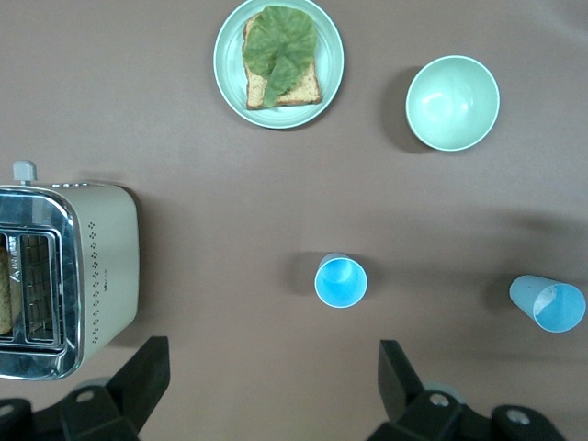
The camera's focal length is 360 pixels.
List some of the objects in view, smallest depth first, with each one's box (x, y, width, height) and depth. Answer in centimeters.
- white and chrome toaster: [0, 161, 139, 219]; 43.6 cm
- bread slice: [0, 246, 12, 88]; 45.3 cm
- blue plastic cup: [510, 275, 76, 58]; 53.1 cm
- green lettuce leaf: [243, 6, 74, 101]; 53.1 cm
- bread slice: [243, 14, 79, 96]; 54.8 cm
- mint green bowl: [406, 55, 94, 97]; 55.2 cm
- mint green plate: [213, 0, 132, 129]; 55.4 cm
- blue plastic cup: [314, 253, 54, 55]; 59.3 cm

